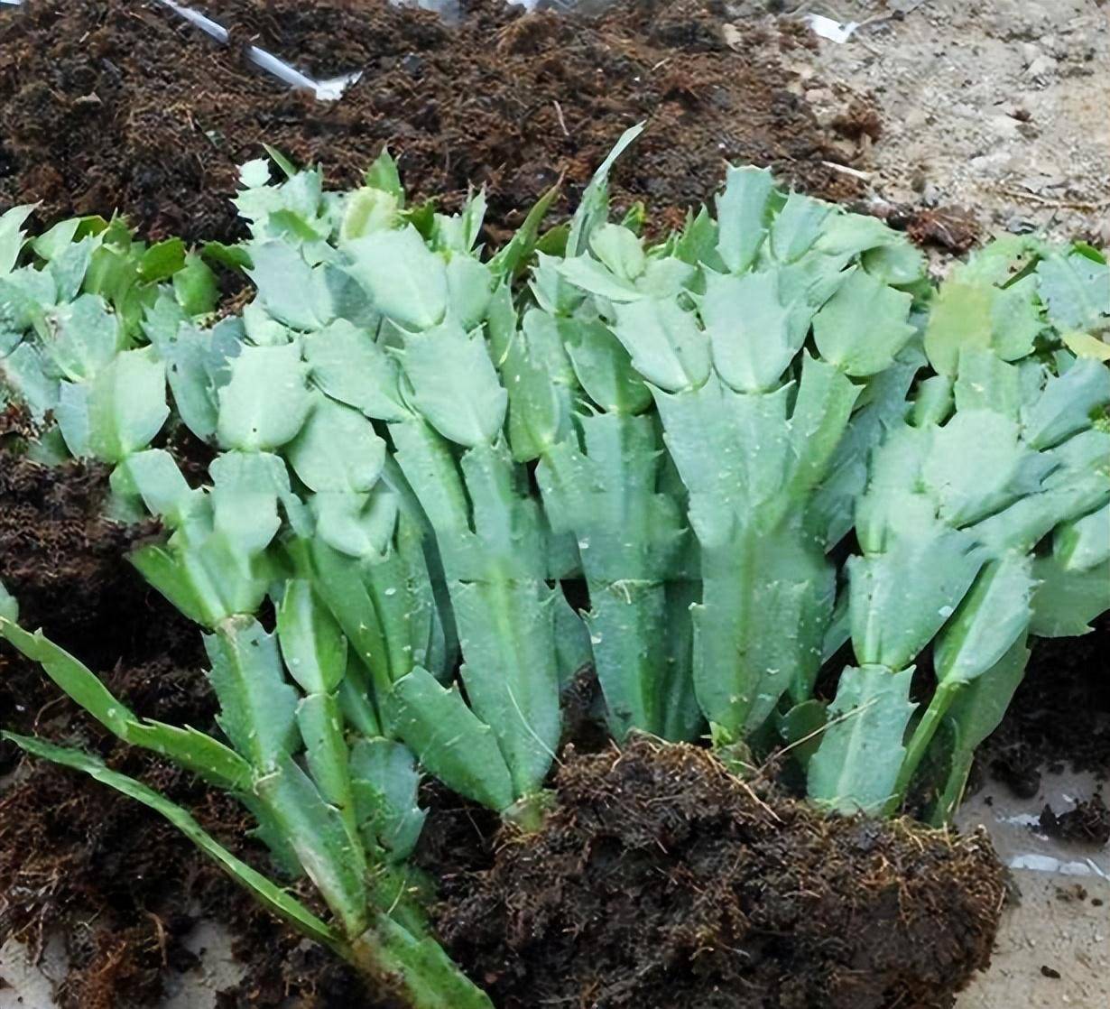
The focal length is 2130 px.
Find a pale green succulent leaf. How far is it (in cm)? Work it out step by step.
Position in the image: (511, 671)
Edge pixels: (493, 580), (535, 790)
Apparent size = √((535 - 493)² + (790 - 580)²) = 214 px
Real size ≈ 4.3 cm
Depth = focal length · real size / apparent size = 2130 · 4.3 / 214 = 42.8 cm
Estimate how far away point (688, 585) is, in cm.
44.4
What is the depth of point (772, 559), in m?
0.431
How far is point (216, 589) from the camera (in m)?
0.439
